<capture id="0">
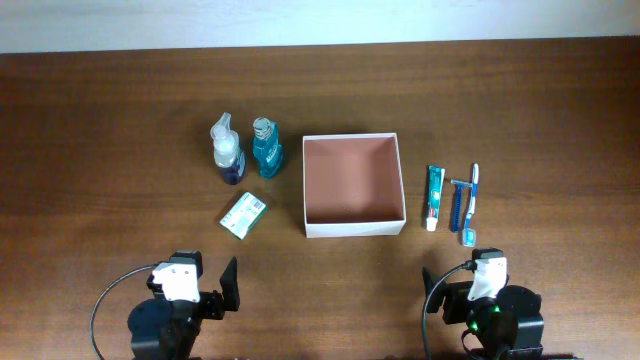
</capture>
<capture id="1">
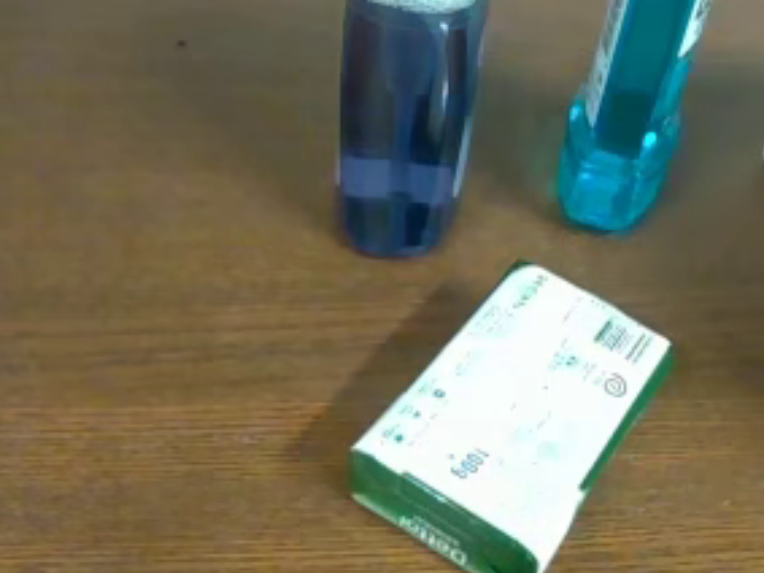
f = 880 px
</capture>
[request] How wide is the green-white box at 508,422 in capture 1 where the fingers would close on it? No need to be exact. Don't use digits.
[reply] Five centimetres.
